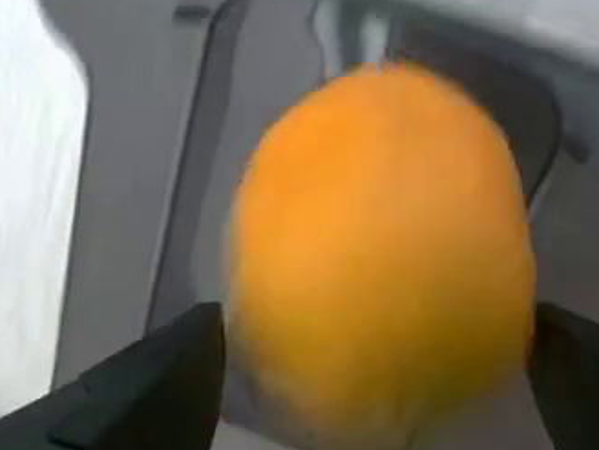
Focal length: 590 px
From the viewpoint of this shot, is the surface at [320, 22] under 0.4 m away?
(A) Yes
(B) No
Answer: (A)
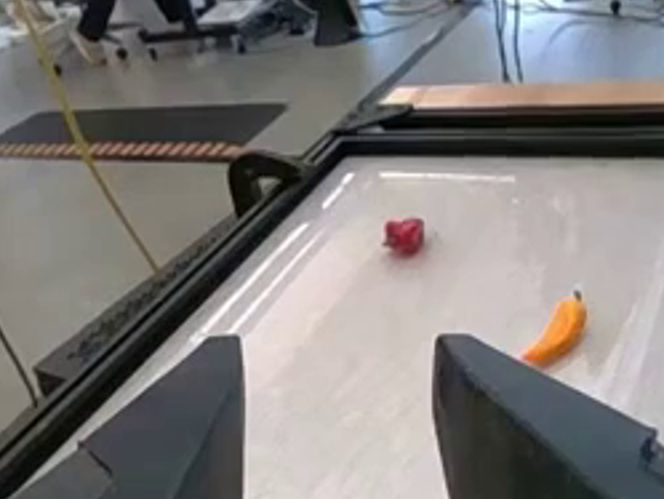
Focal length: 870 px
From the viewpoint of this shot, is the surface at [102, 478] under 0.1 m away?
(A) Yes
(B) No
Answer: (A)
